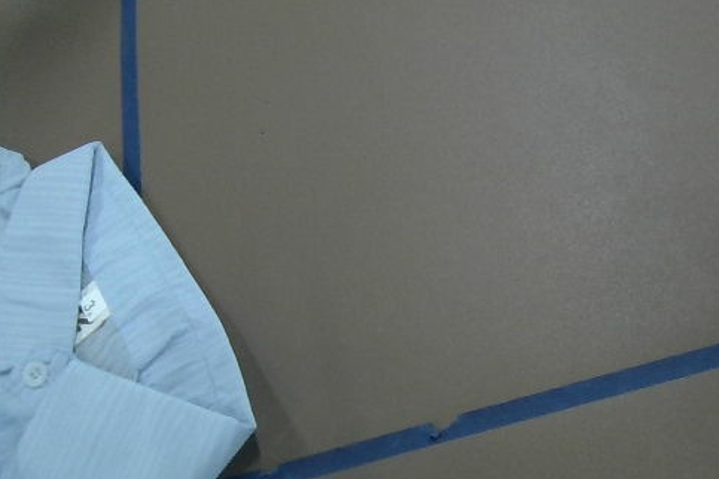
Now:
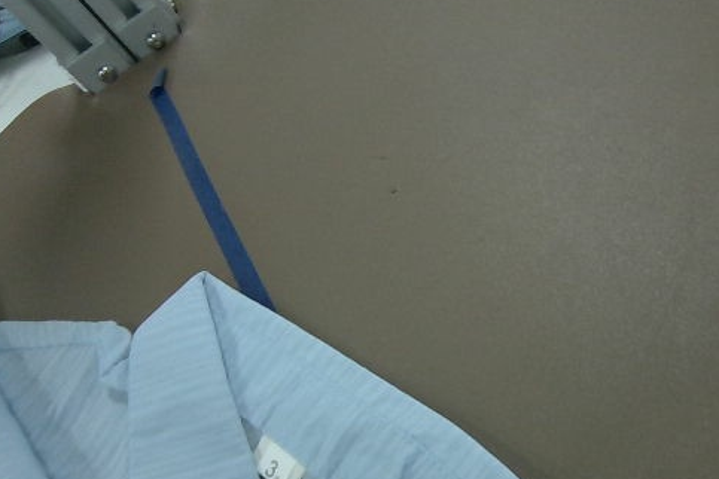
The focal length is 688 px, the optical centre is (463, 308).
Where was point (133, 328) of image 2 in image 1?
[33, 165]
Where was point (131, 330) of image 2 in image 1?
[31, 167]
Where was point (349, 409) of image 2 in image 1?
[157, 284]
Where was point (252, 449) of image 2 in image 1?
[81, 287]
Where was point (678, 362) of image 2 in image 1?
[381, 331]
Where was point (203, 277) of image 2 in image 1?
[96, 146]
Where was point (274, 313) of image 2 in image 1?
[137, 193]
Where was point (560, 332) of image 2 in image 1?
[321, 283]
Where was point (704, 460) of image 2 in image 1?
[359, 400]
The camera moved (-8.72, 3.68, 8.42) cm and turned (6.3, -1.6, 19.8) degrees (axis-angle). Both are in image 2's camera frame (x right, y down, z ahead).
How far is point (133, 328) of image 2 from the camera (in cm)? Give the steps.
Same point in image 1: (33, 165)
Lens distortion: small
Without the rotation = (33, 165) rotated by (-6.3, 1.6, -19.8) degrees = (51, 389)
Disparity in x = 51 - 133 = -82 px
Pixels from centre = 51 - 463 = -412 px
Depth = (focal length × move right - pixels from centre × move ahead) / disparity = (688 × (-8.72) - (-412) × 8.42) / (-82) = (-5999.36 - (-3469.04)) / (-82) = -2530.32 / (-82) = 30.9 cm
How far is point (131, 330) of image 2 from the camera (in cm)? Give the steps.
Same point in image 1: (31, 167)
Lens distortion: small
Without the rotation = (31, 167) rotated by (-6.3, 1.6, -19.8) degrees = (50, 392)
Disparity in x = 50 - 131 = -81 px
Pixels from centre = 50 - 463 = -413 px
Depth = (focal length × move right - pixels from centre × move ahead) / disparity = (688 × (-8.72) - (-413) × 8.42) / (-81) = (-5999.36 - (-3477.46)) / (-81) = -2521.9 / (-81) = 31.1 cm
